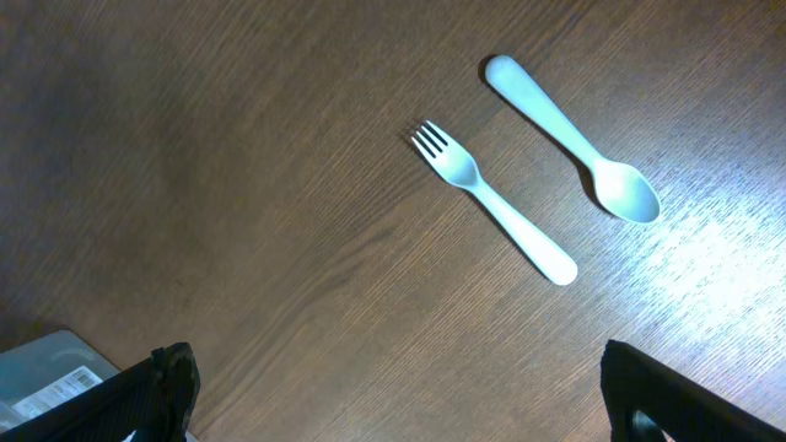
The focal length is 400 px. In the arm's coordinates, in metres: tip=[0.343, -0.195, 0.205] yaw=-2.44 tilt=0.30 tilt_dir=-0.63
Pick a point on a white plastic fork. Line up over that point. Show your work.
White plastic fork: at (451, 161)
Going straight down, the gripper lands at: (411, 227)
Gap right in the image: about 0.029 m
Gap up in the image: about 0.049 m
Image right, in the arm's axes = (cos(yaw), sin(yaw)) = (cos(-2.44), sin(-2.44)) = (-0.764, -0.645)
Image up, in the arm's axes = (-sin(yaw), cos(yaw)) = (0.645, -0.764)
Move = gap right * image right + gap up * image up = 0.029 * (-0.764, -0.645) + 0.049 * (0.645, -0.764) = (0.009, -0.056) m
New position = tip + move = (0.343, -0.195) + (0.009, -0.056) = (0.352, -0.251) m
Distance to move = sqrt(0.009^2 + (-0.056)^2) = 0.057 m
Lined up before the move (within 0.02 m)? 0.057 >= 0.02, so no
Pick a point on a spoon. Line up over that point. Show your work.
Spoon: at (626, 194)
Going straight down, the gripper lands at: (411, 227)
Gap right in the image: about 0.154 m
Gap up in the image: about 0.027 m
Image right, in the arm's axes = (cos(yaw), sin(yaw)) = (cos(-2.44), sin(-2.44)) = (-0.764, -0.645)
Image up, in the arm's axes = (-sin(yaw), cos(yaw)) = (0.645, -0.764)
Move = gap right * image right + gap up * image up = 0.154 * (-0.764, -0.645) + 0.027 * (0.645, -0.764) = (-0.100, -0.120) m
New position = tip + move = (0.343, -0.195) + (-0.100, -0.120) = (0.243, -0.315) m
Distance to move = sqrt((-0.100)^2 + (-0.120)^2) = 0.156 m
Lined up before the move (within 0.02 m)? 0.156 >= 0.02, so no
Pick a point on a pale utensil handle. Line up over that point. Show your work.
Pale utensil handle: at (549, 258)
Going straight down, the gripper lands at: (411, 227)
Gap right in the image: about 0.103 m
Gap up in the image: about -0.021 m
Image right, in the arm's axes = (cos(yaw), sin(yaw)) = (cos(-2.44), sin(-2.44)) = (-0.764, -0.645)
Image up, in the arm's axes = (-sin(yaw), cos(yaw)) = (0.645, -0.764)
Move = gap right * image right + gap up * image up = 0.103 * (-0.764, -0.645) + (-0.021) * (0.645, -0.764) = (-0.092, -0.050) m
New position = tip + move = (0.343, -0.195) + (-0.092, -0.050) = (0.251, -0.245) m
Distance to move = sqrt((-0.092)^2 + (-0.050)^2) = 0.105 m
Lined up before the move (within 0.02 m)? 0.105 >= 0.02, so no
